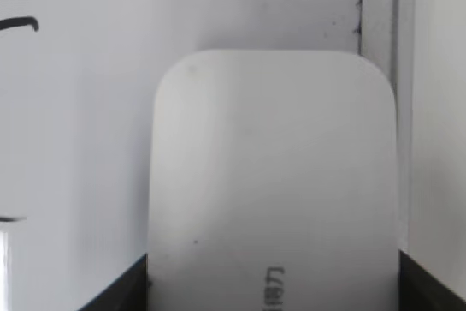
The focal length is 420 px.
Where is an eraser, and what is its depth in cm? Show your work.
Location: (274, 188)
Endpoints: (149, 230), (396, 230)
Apparent span = 396 - 149 = 247 px
Actual span ≈ 6.1 cm
Distance from the camera = focal length × actual span / apparent span = 420 × 6.1 / 247 = 10.4 cm
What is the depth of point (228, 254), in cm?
10.3
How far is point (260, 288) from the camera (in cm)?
10.2
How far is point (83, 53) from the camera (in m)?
0.15
